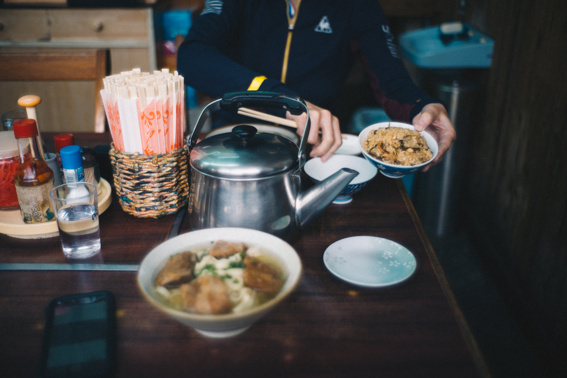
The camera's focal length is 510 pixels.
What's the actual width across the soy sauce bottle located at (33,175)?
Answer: 5.9 cm
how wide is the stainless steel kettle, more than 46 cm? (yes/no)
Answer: no
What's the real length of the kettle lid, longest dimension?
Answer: Around 15.7 cm, longest side.
